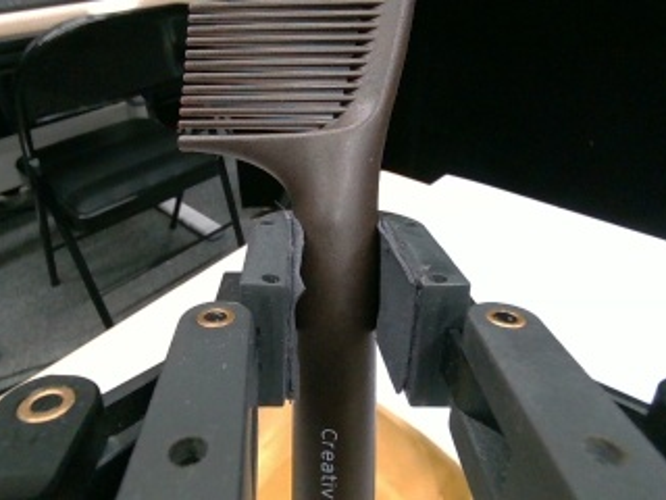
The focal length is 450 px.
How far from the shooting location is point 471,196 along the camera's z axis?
0.487 m

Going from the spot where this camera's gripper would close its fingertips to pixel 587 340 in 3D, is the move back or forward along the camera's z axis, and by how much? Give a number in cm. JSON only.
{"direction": "forward", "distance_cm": 21.4}

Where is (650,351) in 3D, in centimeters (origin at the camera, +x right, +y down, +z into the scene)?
(21.7, 6.9, 32.1)

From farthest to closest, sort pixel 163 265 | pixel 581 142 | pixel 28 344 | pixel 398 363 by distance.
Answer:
pixel 163 265, pixel 28 344, pixel 581 142, pixel 398 363

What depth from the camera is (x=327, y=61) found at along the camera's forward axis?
97 millimetres

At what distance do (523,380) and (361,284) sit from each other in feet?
0.147

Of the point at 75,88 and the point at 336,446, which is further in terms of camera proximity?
the point at 75,88

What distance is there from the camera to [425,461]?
0.151 m

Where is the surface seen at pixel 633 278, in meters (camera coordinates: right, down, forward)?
(0.246, 0.023, 0.385)

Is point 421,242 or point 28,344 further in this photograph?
point 28,344

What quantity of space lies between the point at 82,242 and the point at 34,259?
15.6 cm

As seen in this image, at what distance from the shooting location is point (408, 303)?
0.083 metres

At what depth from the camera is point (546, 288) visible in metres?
0.372

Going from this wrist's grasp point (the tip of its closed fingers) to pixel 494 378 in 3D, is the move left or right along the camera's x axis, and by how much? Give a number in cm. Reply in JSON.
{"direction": "right", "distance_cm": 2.1}

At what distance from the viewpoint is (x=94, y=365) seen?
0.323 meters

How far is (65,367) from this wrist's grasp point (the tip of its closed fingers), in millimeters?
299

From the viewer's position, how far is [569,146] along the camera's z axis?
899mm

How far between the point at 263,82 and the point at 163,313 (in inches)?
12.34

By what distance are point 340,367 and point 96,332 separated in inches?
49.70

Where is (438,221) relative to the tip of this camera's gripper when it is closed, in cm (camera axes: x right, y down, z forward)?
(9.9, -3.5, 33.5)

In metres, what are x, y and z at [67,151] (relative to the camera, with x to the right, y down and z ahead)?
(-0.645, -0.240, 1.053)

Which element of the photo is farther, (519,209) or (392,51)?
(519,209)

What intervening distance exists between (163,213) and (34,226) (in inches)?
18.54

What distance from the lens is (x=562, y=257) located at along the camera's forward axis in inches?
15.98

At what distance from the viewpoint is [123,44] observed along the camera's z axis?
0.781 metres

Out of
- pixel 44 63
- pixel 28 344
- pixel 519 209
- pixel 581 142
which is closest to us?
pixel 519 209

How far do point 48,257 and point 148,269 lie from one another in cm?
27.2
